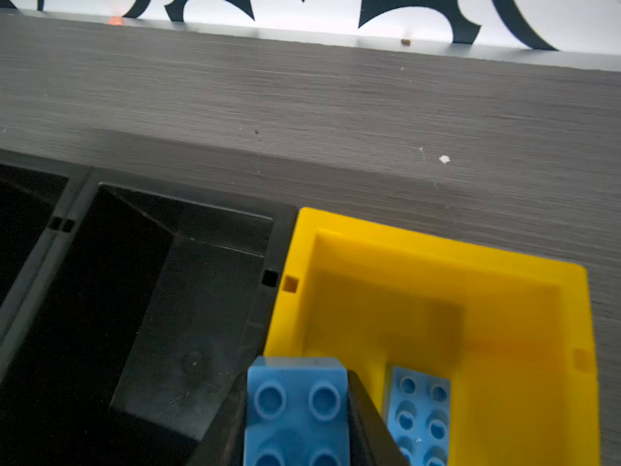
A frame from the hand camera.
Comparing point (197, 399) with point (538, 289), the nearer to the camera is point (538, 289).
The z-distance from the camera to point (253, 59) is 29 cm.
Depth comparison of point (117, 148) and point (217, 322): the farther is point (117, 148).
